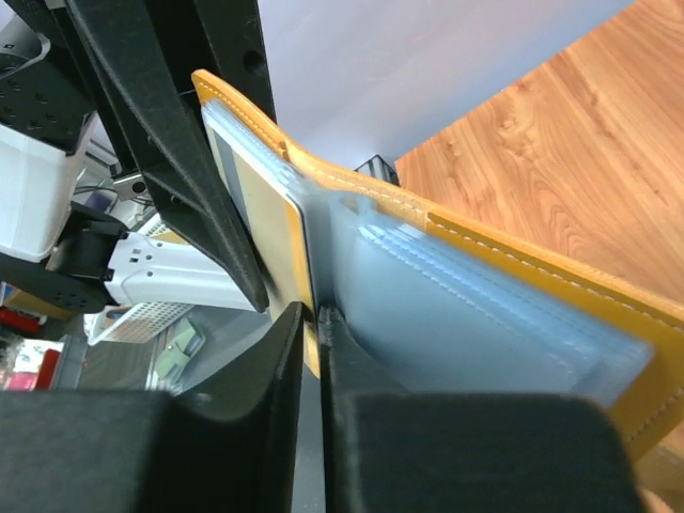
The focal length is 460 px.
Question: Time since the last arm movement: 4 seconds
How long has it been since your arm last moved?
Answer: 4 seconds

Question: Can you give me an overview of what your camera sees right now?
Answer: Dark gripper fingers are in the foreground, next to a yellow-orange stitched holder with clear plastic sleeves. Behind it are a wood-grain surface and a pale, plain area. On the left, a black and white robot arm is visible, with a white basket and other clutter in the background.

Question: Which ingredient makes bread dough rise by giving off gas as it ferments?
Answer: Yeast

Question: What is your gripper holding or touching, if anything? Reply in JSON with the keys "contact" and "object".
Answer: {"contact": true, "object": "yellow-orange stitched holder with clear plastic sleeves"}

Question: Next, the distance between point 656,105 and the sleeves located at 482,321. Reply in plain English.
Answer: 51 centimetres or so.

